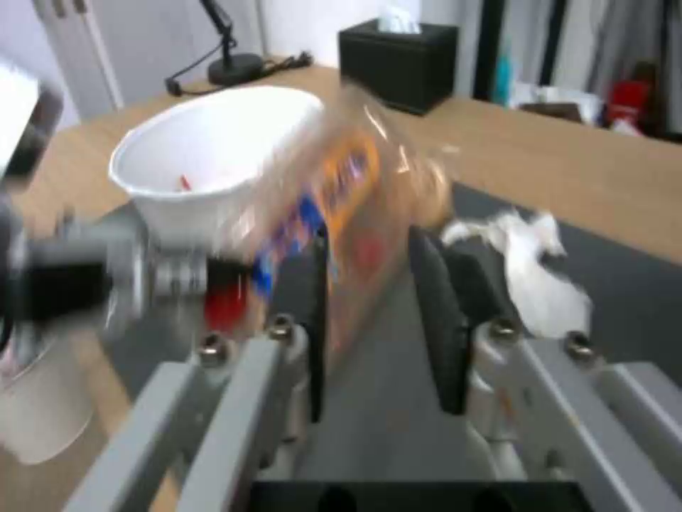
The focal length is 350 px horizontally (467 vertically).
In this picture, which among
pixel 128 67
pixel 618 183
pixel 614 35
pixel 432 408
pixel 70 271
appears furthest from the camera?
pixel 614 35

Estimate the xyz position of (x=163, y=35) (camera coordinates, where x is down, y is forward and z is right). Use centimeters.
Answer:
(-55.6, 115.4, -60.3)

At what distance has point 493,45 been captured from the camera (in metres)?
0.732

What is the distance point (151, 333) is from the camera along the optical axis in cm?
33.0

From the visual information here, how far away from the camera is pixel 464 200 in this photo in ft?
1.382

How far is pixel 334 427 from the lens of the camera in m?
0.249

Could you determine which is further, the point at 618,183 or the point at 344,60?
the point at 344,60

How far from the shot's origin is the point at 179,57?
48.16 inches

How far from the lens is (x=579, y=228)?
365 millimetres

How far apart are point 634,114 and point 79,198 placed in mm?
2580

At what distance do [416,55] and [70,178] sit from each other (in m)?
0.615

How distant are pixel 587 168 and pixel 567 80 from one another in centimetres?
118.2

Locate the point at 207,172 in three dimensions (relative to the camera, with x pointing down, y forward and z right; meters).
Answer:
(-0.083, 0.462, -0.181)

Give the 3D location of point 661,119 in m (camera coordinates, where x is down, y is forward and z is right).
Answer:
(-0.583, 1.967, 1.832)

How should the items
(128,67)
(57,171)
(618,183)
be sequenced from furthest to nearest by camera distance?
(128,67)
(57,171)
(618,183)

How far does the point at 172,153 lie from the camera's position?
432 millimetres

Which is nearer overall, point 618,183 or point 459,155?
point 618,183

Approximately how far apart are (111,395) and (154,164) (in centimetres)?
21.1

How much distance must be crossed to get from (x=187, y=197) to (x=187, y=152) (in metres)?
0.191

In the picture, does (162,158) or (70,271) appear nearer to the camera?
(70,271)

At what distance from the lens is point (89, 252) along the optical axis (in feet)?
0.606

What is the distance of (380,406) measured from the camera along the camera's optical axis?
0.257 m

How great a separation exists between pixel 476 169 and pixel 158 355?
41.5 centimetres
